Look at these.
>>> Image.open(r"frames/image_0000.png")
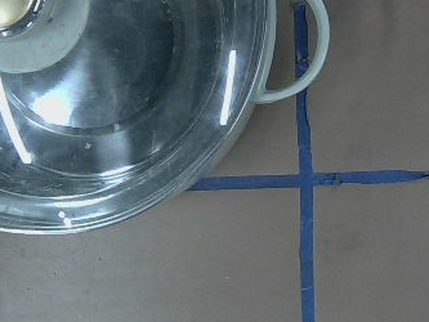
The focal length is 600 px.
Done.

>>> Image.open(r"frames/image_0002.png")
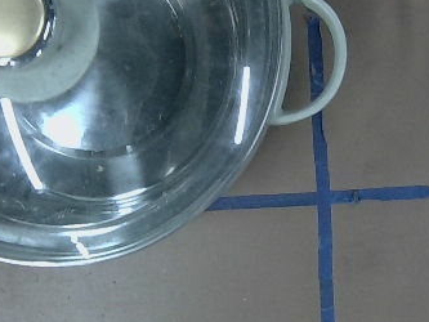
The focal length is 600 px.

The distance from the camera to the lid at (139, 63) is 396mm.
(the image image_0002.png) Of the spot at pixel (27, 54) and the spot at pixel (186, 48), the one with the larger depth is the spot at pixel (186, 48).
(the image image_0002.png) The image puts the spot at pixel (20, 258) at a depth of 322mm.
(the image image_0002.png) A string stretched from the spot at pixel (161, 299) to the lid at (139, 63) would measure 178mm.
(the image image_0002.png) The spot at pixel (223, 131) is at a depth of 336mm.
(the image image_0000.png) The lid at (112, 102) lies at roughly 405mm from the camera.
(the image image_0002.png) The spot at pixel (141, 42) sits 393mm from the camera.
